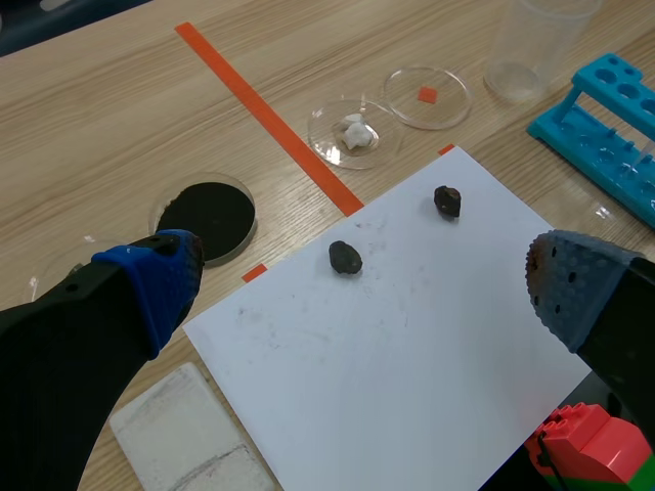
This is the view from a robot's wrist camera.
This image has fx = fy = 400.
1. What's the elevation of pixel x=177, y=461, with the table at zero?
~1.5 cm
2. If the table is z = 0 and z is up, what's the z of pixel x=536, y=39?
~6.6 cm
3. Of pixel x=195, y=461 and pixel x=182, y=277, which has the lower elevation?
pixel x=195, y=461
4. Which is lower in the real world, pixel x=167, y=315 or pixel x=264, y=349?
pixel x=264, y=349
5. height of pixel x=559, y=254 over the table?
~21.1 cm
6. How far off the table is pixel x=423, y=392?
~0.0 cm
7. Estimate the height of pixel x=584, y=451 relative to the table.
~5.0 cm
